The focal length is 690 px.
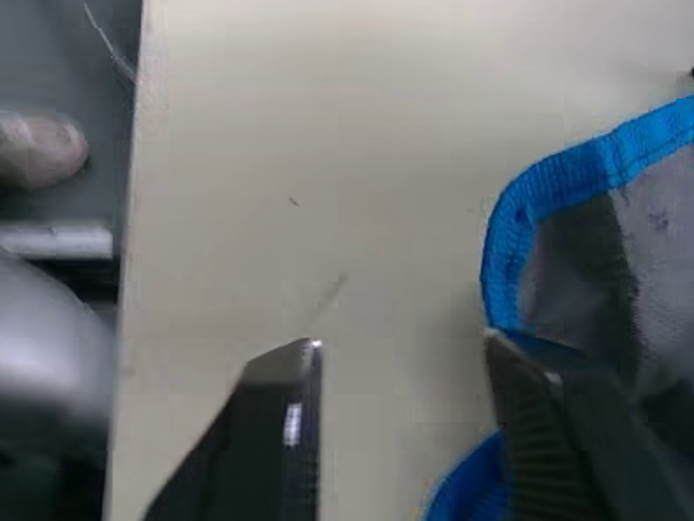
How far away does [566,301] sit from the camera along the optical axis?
0.135 metres

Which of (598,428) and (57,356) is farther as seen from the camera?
(57,356)

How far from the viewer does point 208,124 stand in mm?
167

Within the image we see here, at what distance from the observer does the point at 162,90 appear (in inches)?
6.77

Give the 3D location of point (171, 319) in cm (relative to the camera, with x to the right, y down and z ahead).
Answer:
(-3.5, 1.2, 13.5)

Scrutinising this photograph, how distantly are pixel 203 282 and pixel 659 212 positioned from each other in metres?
0.098

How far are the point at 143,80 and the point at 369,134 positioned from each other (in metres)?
0.058

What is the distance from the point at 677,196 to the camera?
15.3 centimetres

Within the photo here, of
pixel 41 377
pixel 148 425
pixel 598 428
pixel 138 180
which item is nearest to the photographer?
pixel 598 428

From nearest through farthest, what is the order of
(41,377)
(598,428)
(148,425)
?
1. (598,428)
2. (148,425)
3. (41,377)

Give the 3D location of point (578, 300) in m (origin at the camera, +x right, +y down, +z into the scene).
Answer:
(0.045, 0.008, 0.135)

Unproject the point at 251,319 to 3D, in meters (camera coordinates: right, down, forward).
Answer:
(-0.019, 0.012, 0.136)

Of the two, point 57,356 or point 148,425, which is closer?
point 148,425

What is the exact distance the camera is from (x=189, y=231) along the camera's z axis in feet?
0.486

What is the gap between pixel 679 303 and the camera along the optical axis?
0.458ft

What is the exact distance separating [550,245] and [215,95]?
0.291 feet

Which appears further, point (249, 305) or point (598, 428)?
point (249, 305)

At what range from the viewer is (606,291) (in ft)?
0.446

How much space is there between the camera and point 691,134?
159 millimetres

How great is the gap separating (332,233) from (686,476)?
0.321 ft

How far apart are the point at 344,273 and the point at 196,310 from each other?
3.1cm

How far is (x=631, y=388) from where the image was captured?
13.0cm
